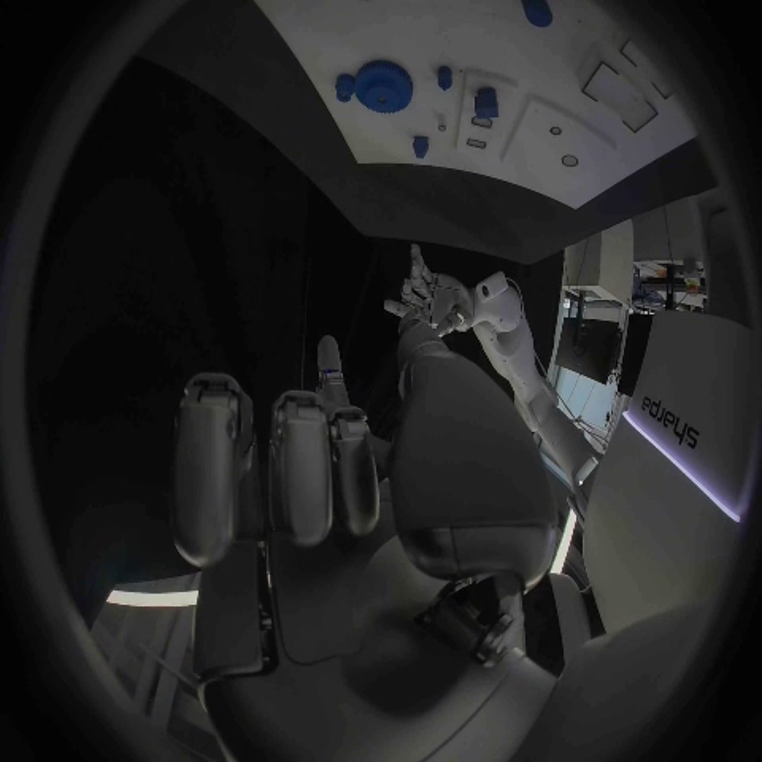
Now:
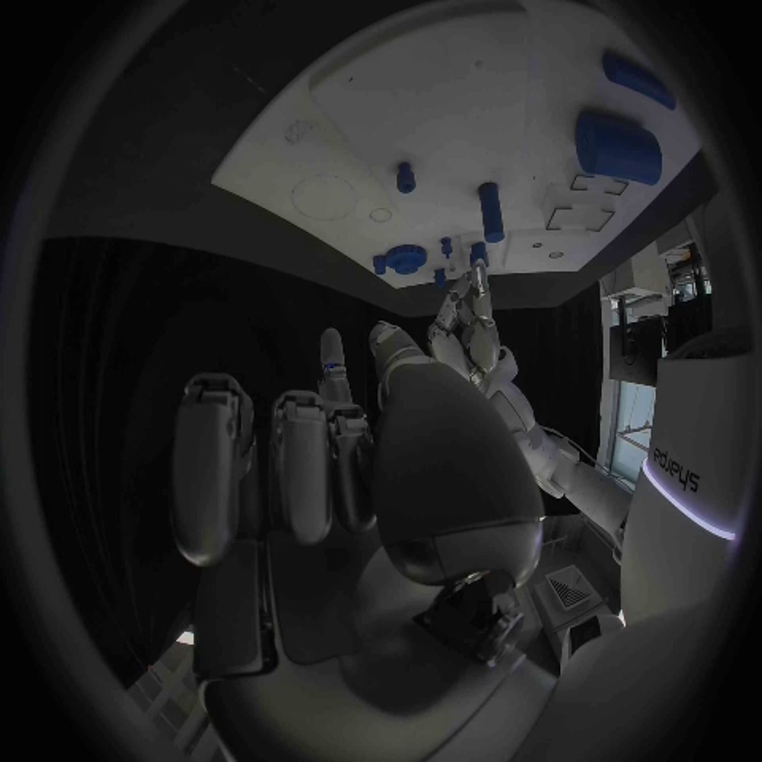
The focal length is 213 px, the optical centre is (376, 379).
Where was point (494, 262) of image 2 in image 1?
[493, 147]
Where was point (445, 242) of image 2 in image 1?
[444, 72]
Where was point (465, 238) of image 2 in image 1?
[472, 78]
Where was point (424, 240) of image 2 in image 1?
[415, 62]
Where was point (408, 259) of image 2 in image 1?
[388, 84]
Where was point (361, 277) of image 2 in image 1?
[315, 129]
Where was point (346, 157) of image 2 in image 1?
out of view
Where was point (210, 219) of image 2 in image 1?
out of view
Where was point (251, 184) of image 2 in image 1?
out of view
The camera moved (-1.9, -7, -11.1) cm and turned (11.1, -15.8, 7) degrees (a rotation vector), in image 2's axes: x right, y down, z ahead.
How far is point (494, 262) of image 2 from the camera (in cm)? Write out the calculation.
Same point in image 1: (493, 147)
Lens distortion: too large to triangulate
Depth ≈ 29.5 cm
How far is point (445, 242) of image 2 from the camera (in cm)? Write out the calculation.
Same point in image 1: (444, 72)
Lens distortion: too large to triangulate
Depth ≈ 24.7 cm
